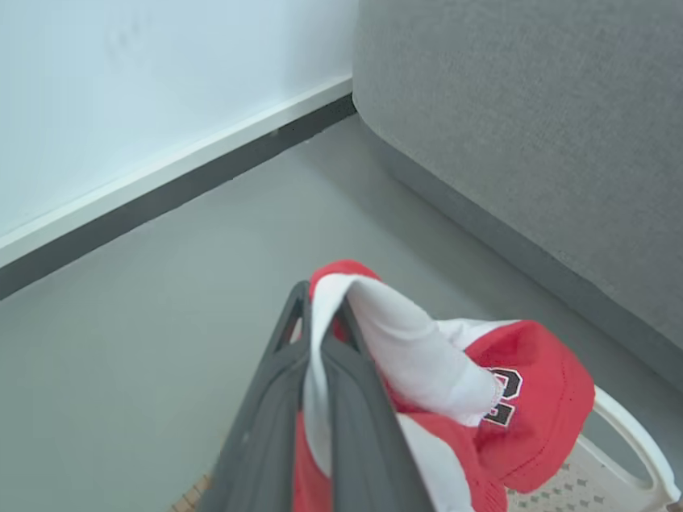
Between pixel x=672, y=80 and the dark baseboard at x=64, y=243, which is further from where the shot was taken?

It's the dark baseboard at x=64, y=243.

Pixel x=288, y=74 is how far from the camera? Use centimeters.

Maybe 49.7cm.

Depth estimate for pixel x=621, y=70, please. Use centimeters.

24.9cm from the camera.

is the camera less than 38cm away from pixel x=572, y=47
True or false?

true

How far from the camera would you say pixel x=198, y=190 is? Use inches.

About 19.5in from the camera.

